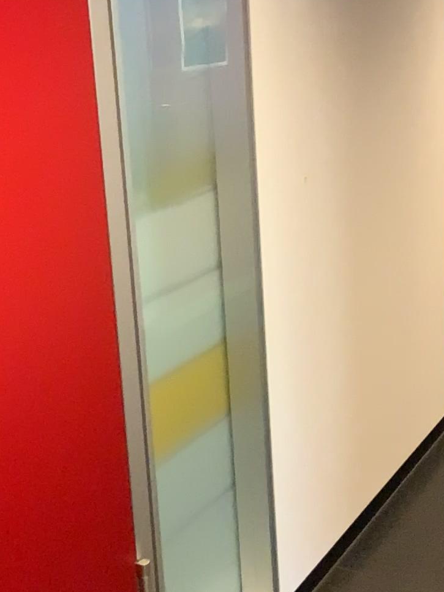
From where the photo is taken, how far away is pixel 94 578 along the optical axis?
1712 millimetres

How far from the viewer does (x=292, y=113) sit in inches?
85.4

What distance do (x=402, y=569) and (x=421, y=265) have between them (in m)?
0.94

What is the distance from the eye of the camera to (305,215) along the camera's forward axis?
89.2 inches

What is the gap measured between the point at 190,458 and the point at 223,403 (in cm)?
14

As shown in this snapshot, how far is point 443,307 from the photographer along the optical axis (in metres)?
3.28

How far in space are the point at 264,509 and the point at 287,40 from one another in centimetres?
106

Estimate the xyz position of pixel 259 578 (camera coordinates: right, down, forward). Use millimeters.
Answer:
(87, 654, 2321)

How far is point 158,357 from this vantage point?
201cm

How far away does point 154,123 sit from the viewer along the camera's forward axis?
1898mm

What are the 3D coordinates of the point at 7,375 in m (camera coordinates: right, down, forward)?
(-0.32, 0.12, 1.46)

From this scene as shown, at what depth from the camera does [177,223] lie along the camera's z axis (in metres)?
2.02

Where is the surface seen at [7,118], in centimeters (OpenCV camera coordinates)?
(-31, -26, 140)

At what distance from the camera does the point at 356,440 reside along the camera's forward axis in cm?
272

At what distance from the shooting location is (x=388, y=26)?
8.73 ft
